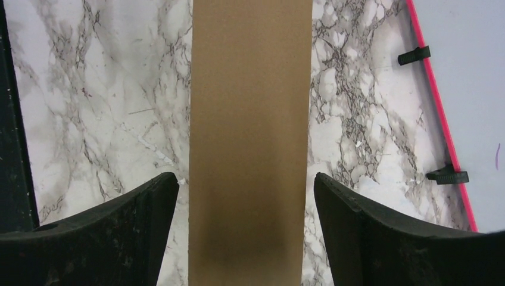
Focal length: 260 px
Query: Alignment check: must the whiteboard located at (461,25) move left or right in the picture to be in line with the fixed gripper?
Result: left
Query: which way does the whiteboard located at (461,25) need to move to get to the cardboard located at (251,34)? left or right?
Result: left
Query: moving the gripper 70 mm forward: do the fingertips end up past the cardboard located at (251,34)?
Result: yes
